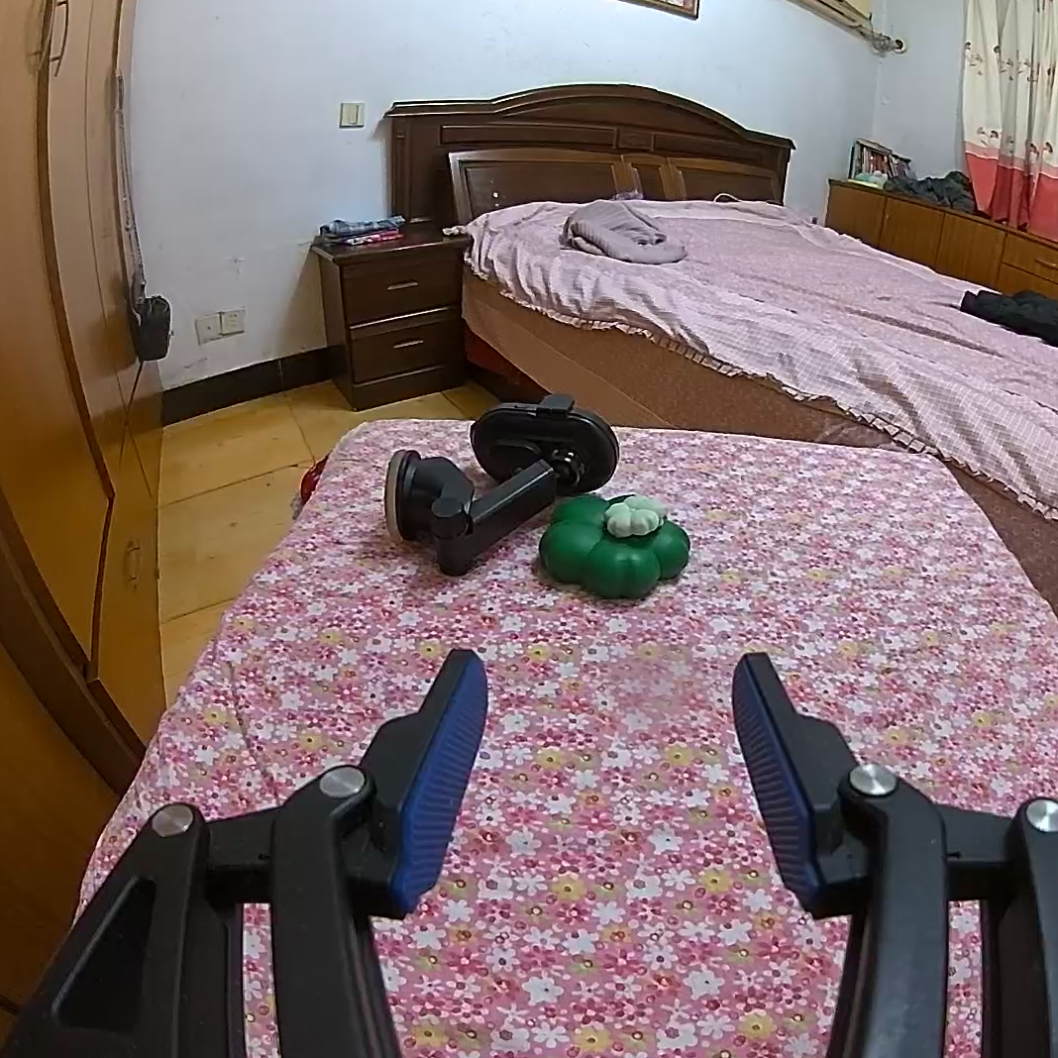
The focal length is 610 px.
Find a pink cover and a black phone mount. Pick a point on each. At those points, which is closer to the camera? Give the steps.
Pink cover: pixel (901, 370), depth ≈ 95.5 cm
Black phone mount: pixel (550, 450), depth ≈ 44.2 cm
Comparison: 44.2 < 95.5
Answer: black phone mount
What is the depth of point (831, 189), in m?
3.20
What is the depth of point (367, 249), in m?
1.64
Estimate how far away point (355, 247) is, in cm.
166.0
